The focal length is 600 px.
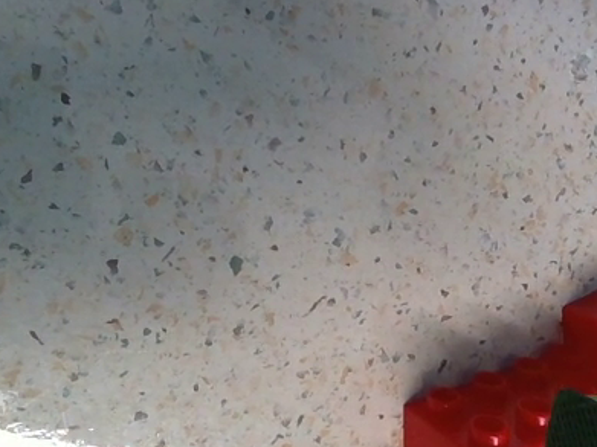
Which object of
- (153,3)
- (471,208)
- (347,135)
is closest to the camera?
(153,3)

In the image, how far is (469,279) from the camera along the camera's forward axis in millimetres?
171

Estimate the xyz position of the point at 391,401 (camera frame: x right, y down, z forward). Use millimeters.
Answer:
(25, 49, 167)

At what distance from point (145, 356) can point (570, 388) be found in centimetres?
11.9

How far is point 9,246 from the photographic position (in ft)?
0.367

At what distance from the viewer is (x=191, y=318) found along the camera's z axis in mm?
133

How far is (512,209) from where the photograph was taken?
0.174 meters

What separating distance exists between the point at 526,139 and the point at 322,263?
71 mm

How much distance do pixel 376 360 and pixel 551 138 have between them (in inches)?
3.22

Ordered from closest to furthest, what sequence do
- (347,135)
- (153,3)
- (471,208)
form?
(153,3) → (347,135) → (471,208)

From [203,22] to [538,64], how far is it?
0.098 m

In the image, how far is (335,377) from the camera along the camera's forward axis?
15.6 centimetres

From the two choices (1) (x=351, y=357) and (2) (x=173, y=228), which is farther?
(1) (x=351, y=357)

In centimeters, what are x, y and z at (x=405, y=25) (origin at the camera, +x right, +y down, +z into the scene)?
(2.6, -4.8, 14.4)

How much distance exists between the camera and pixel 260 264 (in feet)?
0.455

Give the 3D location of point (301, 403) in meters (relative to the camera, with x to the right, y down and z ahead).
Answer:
(0.001, 0.046, 0.152)

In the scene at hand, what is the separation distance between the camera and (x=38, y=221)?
11.4 centimetres

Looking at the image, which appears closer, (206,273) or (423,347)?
(206,273)

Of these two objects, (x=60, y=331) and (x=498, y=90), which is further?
(x=498, y=90)

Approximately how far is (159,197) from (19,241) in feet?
0.096

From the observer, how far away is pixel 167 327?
0.131 meters

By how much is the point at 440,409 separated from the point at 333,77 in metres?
0.092

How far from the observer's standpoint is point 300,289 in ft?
0.476
